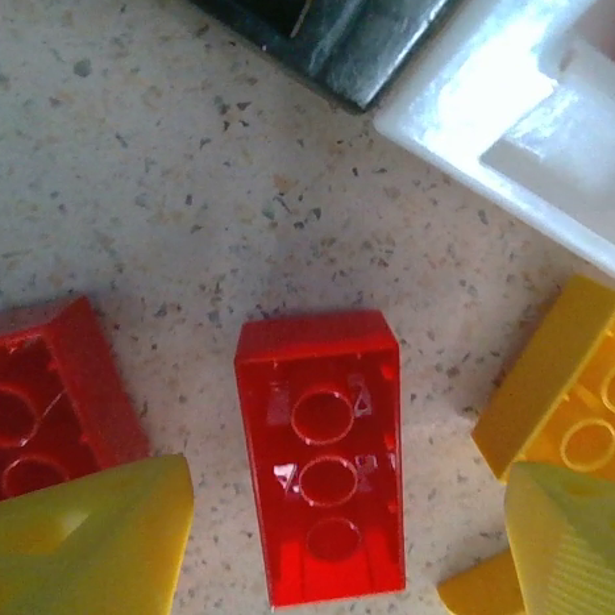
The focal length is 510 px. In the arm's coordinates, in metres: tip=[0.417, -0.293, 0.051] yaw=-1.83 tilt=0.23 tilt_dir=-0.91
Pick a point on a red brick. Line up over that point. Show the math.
Red brick: pixel (321, 470)
Going straight down, the gripper lands at: (339, 446)
Error right in the picture ≈ -0.004 m
Error up in the picture ≈ -0.005 m
Picture right, in the arm's axes = (cos(yaw), sin(yaw)) = (cos(-1.83), sin(-1.83)) = (-0.256, -0.967)
Picture up, in the arm's axes = (-sin(yaw), cos(yaw)) = (0.967, -0.256)
Move = error right × picture right + error up × picture up = -0.004 × (-0.256, -0.967) + (-0.005) × (0.967, -0.256) = (-0.004, 0.005) m
New position = tip + move = (0.417, -0.293) + (-0.004, 0.005) = (0.413, -0.288) m
Length of the move = √((-0.004)² + 0.005²) = 0.006 m
Already lined up (within 0.02 m)? 0.006 < 0.02, so yes
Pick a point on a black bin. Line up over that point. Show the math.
Black bin: pixel (327, 23)
Going straight down, the gripper lands at: (339, 446)
Error right in the picture ≈ -0.004 m
Error up in the picture ≈ 0.076 m
Picture right, in the arm's axes = (cos(yaw), sin(yaw)) = (cos(-1.83), sin(-1.83)) = (-0.256, -0.967)
Picture up, in the arm's axes = (-sin(yaw), cos(yaw)) = (0.967, -0.256)
Move = error right × picture right + error up × picture up = -0.004 × (-0.256, -0.967) + 0.076 × (0.967, -0.256) = (0.075, -0.016) m
New position = tip + move = (0.417, -0.293) + (0.075, -0.016) = (0.492, -0.309) m
Length of the move = √(0.075² + (-0.016)²) = 0.077 m
Already lined up (within 0.02 m)? 0.077 ≥ 0.02, so no
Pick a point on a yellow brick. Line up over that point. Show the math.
Yellow brick: pixel (598, 398)
Going straight down, the gripper lands at: (339, 446)
Error right in the picture ≈ 0.057 m
Error up in the picture ≈ 0.008 m
Picture right, in the arm's axes = (cos(yaw), sin(yaw)) = (cos(-1.83), sin(-1.83)) = (-0.256, -0.967)
Picture up, in the arm's axes = (-sin(yaw), cos(yaw)) = (0.967, -0.256)
Move = error right × picture right + error up × picture up = 0.057 × (-0.256, -0.967) + 0.008 × (0.967, -0.256) = (-0.007, -0.057) m
New position = tip + move = (0.417, -0.293) + (-0.007, -0.057) = (0.410, -0.350) m
Length of the move = √((-0.007)² + (-0.057)²) = 0.057 m
Already lined up (within 0.02 m)? 0.057 ≥ 0.02, so no
